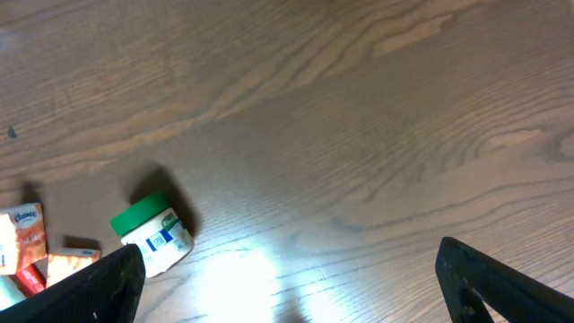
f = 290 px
From the camera's spot, on which side of the small orange packet at (22,236) should I tell someone to look for the lid, right or left? -> Right.
Counting items across the picture from one side, which side, left or right, should you count from for the lid to be counted before the small orange packet at (22,236)? -> Right.
